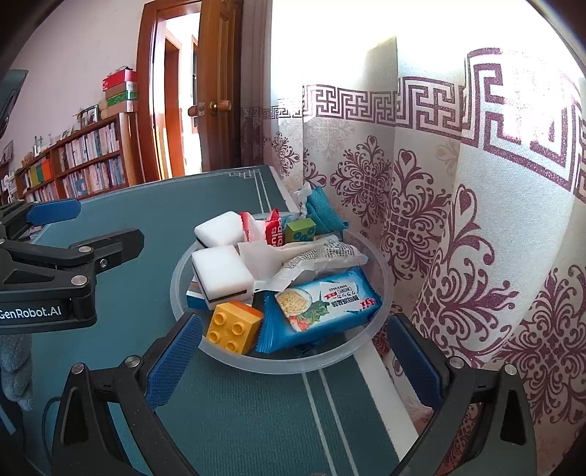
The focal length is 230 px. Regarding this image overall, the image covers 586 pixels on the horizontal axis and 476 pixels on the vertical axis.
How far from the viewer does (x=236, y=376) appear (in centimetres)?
16.0

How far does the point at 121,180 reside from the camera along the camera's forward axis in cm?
121.1

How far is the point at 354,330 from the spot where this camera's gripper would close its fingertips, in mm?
83

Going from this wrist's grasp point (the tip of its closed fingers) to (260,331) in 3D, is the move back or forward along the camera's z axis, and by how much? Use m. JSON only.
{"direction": "forward", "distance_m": 0.046}

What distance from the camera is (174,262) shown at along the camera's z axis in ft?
0.91

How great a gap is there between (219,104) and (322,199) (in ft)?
2.50

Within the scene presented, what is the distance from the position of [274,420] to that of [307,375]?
48 millimetres

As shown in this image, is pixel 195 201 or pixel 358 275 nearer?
pixel 358 275

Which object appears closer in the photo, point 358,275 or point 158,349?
point 158,349

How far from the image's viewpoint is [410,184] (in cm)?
18.0

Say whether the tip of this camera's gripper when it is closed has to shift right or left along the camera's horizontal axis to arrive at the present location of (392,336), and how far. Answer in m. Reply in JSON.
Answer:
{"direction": "right", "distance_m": 0.047}

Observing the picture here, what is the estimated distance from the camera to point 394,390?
146mm

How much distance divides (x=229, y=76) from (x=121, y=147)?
0.88 m

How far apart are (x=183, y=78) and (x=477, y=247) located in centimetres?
319.3

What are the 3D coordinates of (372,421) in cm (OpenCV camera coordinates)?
(6.0, 13.2, 12.5)

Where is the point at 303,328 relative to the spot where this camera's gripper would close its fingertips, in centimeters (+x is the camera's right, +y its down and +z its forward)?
(0.6, 2.1, 2.4)

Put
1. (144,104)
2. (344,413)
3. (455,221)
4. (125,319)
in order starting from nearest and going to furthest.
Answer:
(455,221), (344,413), (125,319), (144,104)

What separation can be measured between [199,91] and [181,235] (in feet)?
2.20

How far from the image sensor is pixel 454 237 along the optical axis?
9.3 cm

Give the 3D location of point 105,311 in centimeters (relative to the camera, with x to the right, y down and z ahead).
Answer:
(-23.0, 7.8, 19.5)

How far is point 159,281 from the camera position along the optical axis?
9.72 inches

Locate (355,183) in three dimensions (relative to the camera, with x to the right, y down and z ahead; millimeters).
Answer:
(99, -103, 343)

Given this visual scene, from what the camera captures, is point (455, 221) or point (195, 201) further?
point (195, 201)

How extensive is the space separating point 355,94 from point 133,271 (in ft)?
1.34

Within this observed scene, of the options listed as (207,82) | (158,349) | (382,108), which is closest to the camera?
(158,349)

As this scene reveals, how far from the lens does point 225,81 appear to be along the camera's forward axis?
0.80 m

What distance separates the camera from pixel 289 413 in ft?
0.45
